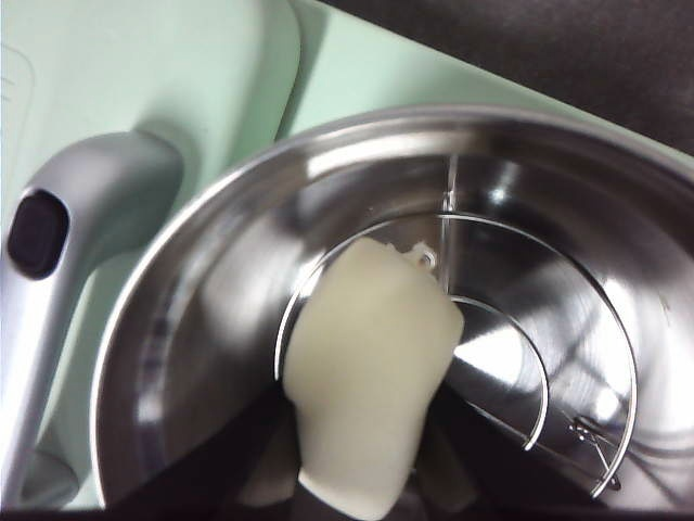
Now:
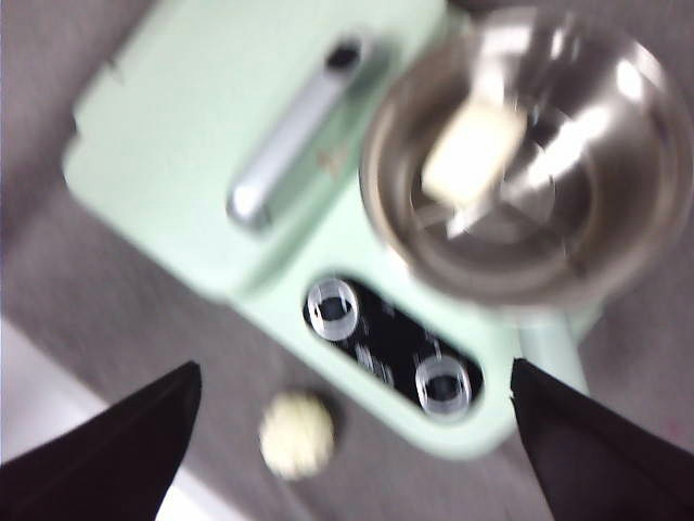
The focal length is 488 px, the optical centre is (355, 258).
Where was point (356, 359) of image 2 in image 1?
out of view
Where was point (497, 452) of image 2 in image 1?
out of view
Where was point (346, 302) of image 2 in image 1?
out of view
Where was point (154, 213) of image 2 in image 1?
out of view
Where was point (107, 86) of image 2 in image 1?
out of view
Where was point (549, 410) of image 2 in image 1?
on the gripper
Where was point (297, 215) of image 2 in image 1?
hidden
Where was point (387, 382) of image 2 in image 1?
out of view
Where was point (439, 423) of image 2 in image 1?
out of view
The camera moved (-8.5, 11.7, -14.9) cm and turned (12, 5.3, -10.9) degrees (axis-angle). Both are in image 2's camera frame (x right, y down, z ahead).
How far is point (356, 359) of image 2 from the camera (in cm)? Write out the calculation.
Same point in image 1: out of view, so can't triangulate
Estimated depth ≈ 32.4 cm
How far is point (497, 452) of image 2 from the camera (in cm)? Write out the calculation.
Same point in image 1: out of view, so can't triangulate
Estimated depth ≈ 36.1 cm
